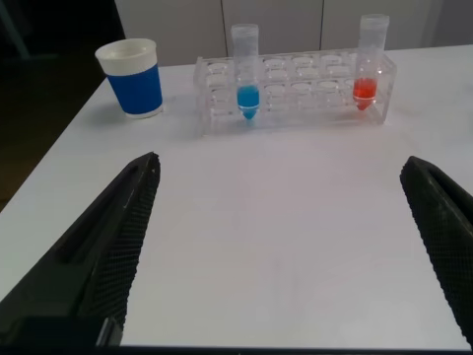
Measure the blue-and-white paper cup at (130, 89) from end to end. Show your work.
Physical size ≈ 10.9 cm
Edges: (124, 39), (134, 118)
Size in pixels = √((134 − 124)² + (118 − 39)²) = 80 px
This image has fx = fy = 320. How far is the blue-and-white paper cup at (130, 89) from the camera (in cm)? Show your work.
Distance = focal length × physical size / size in pixels = 320 × 10.9 / 80 = 43.6 cm
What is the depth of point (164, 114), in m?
0.47
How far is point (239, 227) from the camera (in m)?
0.29
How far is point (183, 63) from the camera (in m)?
1.29
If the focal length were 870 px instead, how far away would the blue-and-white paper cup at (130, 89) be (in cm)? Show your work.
Distance = focal length × physical size / size in pixels = 870 × 10.9 / 80 = 118.5 cm
